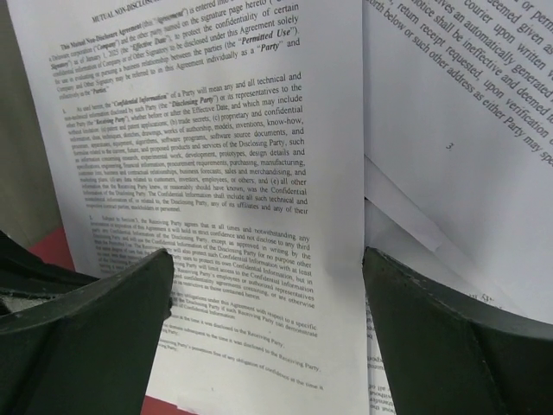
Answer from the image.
1. How far must the end effector move forward until its tips are level with the paper @ (196, 118)?
around 6.1 centimetres
2. Should the hand be moved left or right to match up with the paper @ (196, 118)?
left
